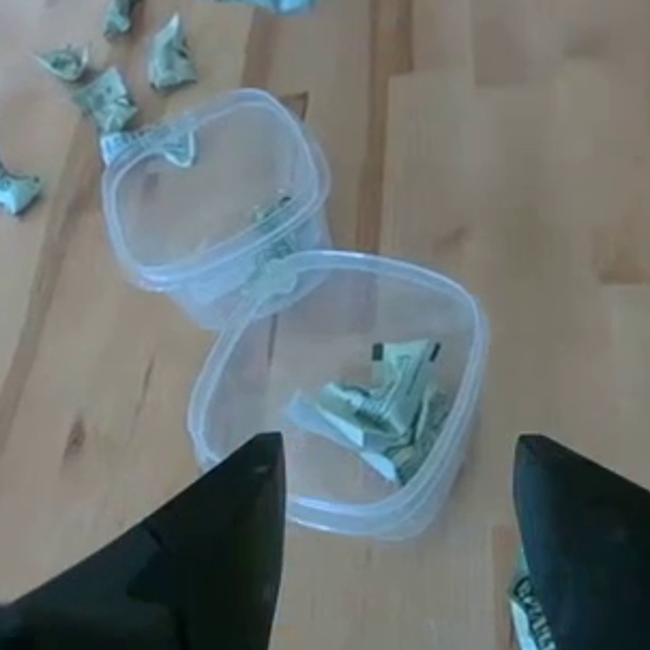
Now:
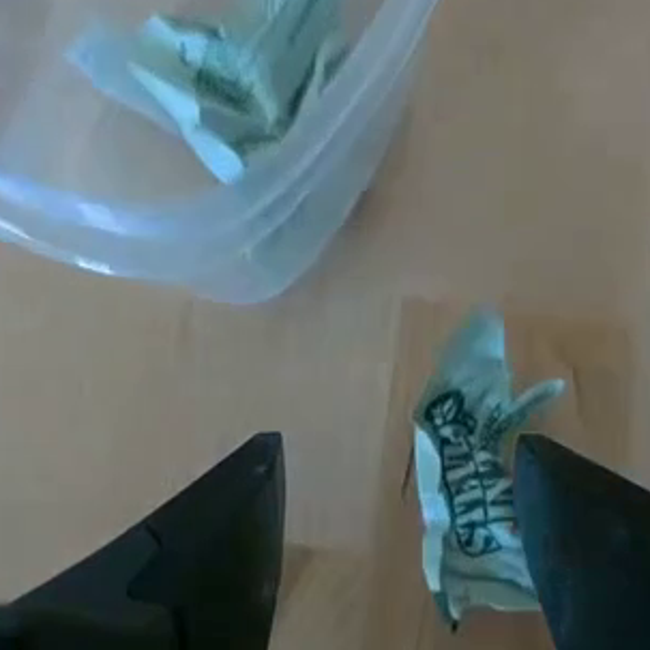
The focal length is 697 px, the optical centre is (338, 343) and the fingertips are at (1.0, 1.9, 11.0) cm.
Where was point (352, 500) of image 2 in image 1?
out of view
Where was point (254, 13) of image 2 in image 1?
[386, 381]
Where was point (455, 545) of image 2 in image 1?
out of view
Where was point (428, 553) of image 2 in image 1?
out of view
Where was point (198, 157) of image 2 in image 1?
[367, 462]
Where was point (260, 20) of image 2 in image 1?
[391, 384]
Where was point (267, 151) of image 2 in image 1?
[402, 453]
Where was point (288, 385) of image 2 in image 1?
[433, 584]
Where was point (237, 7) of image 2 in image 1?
[375, 377]
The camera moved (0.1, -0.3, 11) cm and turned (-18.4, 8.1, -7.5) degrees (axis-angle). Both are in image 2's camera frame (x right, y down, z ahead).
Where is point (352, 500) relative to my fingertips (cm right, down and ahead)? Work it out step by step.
Same point in image 1: out of view, so can't triangulate
Depth by eye ≈ 12.4 cm
Right of the camera = (x - centre x) * depth / focal length = (352 - 338) * 12.4 / 697 = 0.2 cm
Down from the camera = (y - centre y) * depth / focal length = (500 - 343) * 12.4 / 697 = 2.8 cm
From the fingertips = (right, down, depth) - fingertips = (0.2, 2.8, 12.4) - (1.0, 1.9, 11.0) = (-0.8, 0.9, 1.4) cm
Between the fingers? maybe
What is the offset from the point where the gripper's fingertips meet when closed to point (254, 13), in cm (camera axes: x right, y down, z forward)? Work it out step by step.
Same point in image 1: (386, 381)
Lens distortion: small
With the camera's turn undone = (386, 381) rotated by (18.4, -8.1, 7.5) degrees = (296, 152)
Shift in y = 152 - 13 = 139 px
Pixels from centre = 152 - 343 = -191 px
Depth = (focal length * move down - pixels from centre * move ahead) / shift = (697 * (-0.3) - (-191) * 11) / 139 = (-209.1 - (-2101)) / 139 = 1891.9 / 139 = 13.6 cm
Right of the camera = (x - centre x) * depth / focal length = (254 - 338) * 13.6 / 697 = -1.6 cm
Down from the camera = (y - centre y) * depth / focal length = (13 - 343) * 13.6 / 697 = -6.4 cm
From the fingertips = (right, down, depth) - fingertips = (-1.6, -6.4, 13.6) - (1.0, 1.9, 11.0) = (-2.6, -8.3, 2.6) cm
Between the fingers? no
